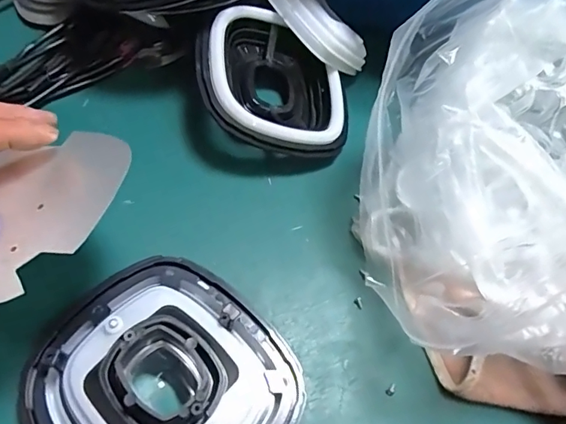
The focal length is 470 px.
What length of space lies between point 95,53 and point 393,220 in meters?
0.28

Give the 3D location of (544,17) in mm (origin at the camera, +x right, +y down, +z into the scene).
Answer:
(168, -125, 297)

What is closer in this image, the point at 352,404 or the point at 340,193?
the point at 352,404

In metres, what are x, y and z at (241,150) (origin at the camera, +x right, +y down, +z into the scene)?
(-0.033, -0.049, 0.371)

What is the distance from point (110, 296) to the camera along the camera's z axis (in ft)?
0.94

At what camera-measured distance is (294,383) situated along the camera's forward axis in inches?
10.85

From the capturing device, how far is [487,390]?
293 mm

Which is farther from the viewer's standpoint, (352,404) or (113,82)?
(113,82)

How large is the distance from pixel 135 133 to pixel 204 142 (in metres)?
0.06

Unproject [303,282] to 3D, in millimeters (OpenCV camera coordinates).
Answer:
(14, 49, 325)

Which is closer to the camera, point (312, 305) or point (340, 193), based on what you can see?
point (312, 305)

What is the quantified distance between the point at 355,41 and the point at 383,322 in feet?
0.76

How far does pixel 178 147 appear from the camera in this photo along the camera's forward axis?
0.36m

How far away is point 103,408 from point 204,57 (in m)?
0.24

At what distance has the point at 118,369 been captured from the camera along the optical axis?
0.819ft

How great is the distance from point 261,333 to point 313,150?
147mm

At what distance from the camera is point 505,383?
29.2 centimetres

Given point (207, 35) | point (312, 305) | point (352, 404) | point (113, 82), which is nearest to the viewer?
point (352, 404)

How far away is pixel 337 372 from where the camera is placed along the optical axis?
29.5cm

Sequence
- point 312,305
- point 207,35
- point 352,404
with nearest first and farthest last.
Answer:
1. point 352,404
2. point 312,305
3. point 207,35

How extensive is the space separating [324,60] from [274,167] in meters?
0.10

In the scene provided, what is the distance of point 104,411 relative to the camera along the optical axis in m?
0.24

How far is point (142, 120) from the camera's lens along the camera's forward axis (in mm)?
371
